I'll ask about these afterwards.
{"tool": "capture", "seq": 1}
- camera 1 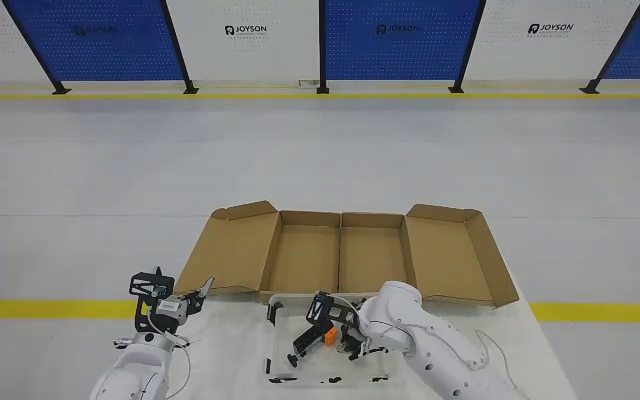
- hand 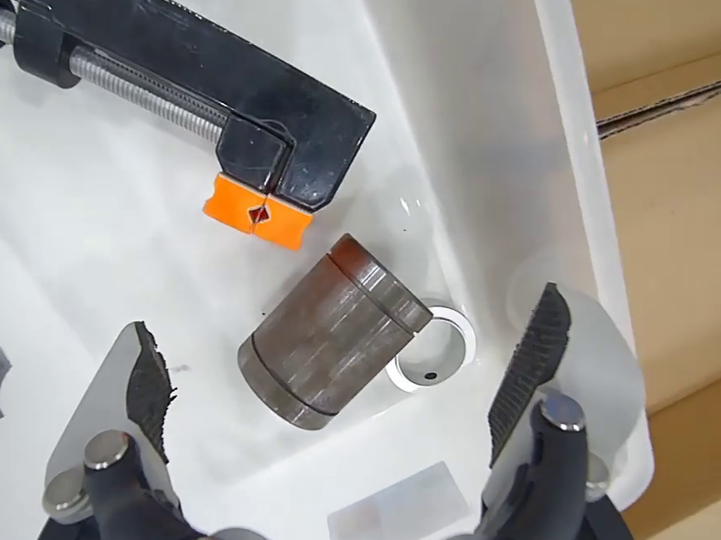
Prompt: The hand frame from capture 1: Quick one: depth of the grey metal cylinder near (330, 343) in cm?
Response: approx. 15.3 centimeters

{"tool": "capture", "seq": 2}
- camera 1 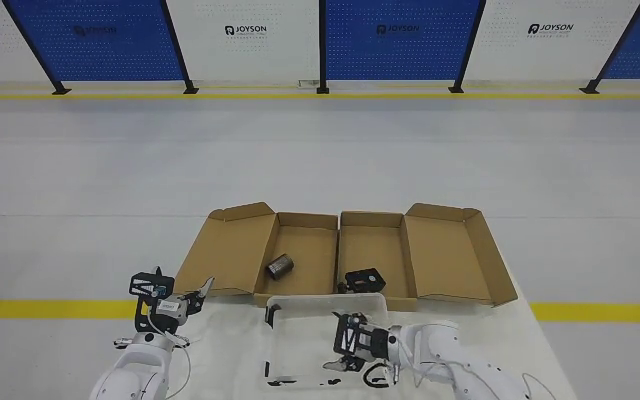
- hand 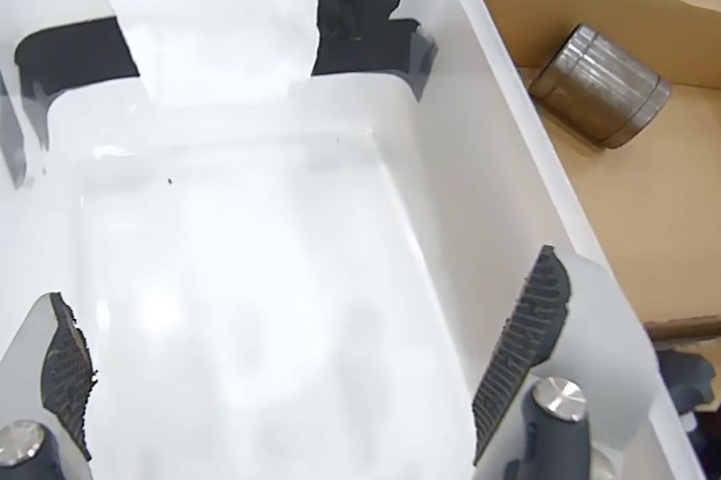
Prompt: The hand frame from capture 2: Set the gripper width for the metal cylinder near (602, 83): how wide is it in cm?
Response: approx. 7.1 centimeters

